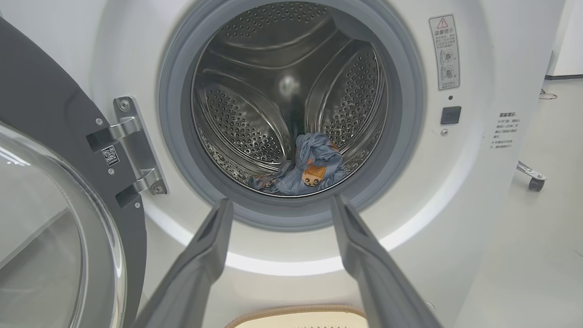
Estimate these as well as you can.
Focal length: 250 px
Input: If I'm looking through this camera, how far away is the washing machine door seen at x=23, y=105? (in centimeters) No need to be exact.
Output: 18 centimeters
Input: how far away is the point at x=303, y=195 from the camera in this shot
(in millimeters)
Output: 451 millimeters
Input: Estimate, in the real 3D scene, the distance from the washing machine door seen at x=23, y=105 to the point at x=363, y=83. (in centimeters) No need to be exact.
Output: 60 centimeters
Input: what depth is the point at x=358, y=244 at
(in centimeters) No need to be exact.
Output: 8 centimeters
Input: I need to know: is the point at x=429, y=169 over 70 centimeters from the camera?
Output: no
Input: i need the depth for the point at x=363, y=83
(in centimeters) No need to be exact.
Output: 62 centimeters
